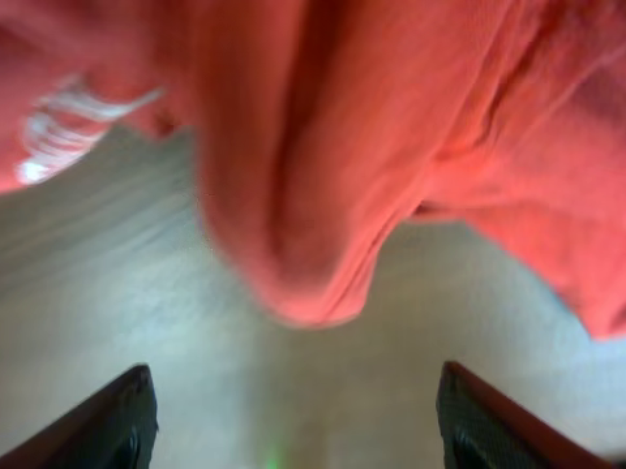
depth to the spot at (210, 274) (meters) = 0.21
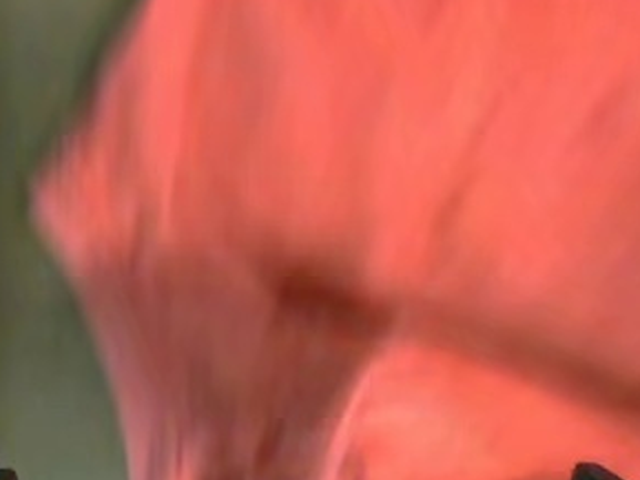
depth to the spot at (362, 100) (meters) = 0.27
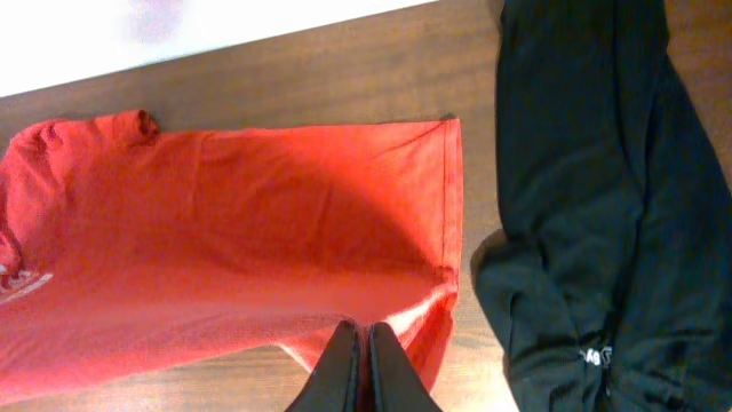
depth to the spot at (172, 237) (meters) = 0.48
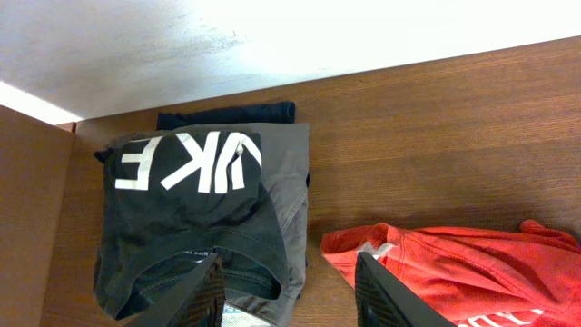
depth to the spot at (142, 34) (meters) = 0.38
